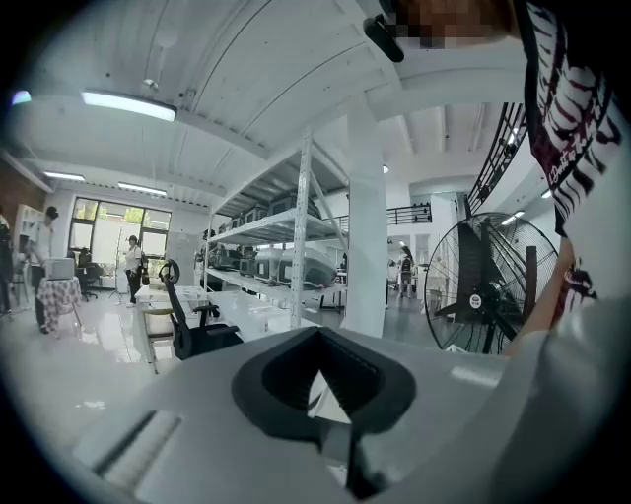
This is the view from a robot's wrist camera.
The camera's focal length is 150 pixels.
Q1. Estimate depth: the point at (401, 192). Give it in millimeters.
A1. 6055 mm or so.

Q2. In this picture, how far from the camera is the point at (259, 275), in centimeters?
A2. I'd say 114.4 cm.

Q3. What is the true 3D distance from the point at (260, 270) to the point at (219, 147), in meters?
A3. Around 2.289 m, point to point.

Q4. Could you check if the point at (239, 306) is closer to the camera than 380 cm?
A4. Yes.

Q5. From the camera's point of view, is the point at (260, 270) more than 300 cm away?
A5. No.

